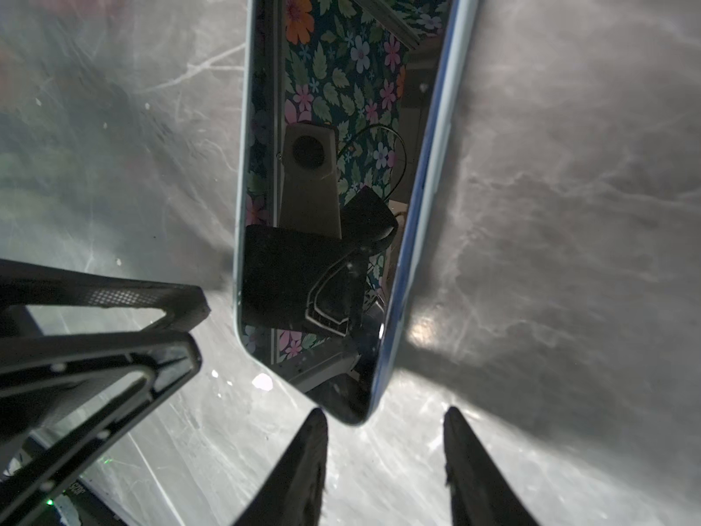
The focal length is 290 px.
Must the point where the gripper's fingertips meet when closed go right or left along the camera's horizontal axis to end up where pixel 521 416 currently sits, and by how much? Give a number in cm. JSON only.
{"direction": "right", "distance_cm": 4.8}

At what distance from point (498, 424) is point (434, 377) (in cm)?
2.5

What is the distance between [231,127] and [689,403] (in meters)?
0.17

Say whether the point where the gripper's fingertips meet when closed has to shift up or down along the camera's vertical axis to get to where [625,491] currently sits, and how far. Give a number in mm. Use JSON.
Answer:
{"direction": "down", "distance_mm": 18}

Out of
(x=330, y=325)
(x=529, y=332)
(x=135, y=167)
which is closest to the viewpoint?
(x=529, y=332)

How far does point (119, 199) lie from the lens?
0.594ft

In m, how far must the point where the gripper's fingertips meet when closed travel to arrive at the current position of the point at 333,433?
0.05

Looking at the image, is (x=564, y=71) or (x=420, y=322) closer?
(x=564, y=71)

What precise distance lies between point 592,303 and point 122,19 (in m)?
0.22

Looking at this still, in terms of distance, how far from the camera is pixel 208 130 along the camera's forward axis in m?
0.13

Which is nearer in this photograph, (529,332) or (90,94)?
(529,332)

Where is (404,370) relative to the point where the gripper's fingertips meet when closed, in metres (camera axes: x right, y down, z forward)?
(0.012, -0.009, 0.017)

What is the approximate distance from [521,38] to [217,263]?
0.480 feet

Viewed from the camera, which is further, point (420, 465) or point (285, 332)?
point (285, 332)

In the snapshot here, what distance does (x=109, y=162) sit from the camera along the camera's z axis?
17.8 cm

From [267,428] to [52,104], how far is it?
0.22 meters

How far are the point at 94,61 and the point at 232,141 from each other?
101 mm

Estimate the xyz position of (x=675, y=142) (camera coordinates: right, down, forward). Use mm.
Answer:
(77, -27, 60)

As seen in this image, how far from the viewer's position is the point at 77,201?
0.671 ft

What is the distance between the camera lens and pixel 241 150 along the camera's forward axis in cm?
11.6

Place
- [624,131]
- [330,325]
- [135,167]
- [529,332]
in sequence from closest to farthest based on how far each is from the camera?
[624,131] < [529,332] < [330,325] < [135,167]

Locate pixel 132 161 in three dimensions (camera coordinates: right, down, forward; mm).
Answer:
(-114, -50, 167)

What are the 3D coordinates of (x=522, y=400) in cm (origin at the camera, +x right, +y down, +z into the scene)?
(5.7, 4.2, 9.2)

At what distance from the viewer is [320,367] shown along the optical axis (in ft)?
0.39

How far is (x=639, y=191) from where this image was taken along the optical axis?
6.6 cm

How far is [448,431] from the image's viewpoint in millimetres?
84

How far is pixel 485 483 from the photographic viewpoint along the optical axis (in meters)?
0.06
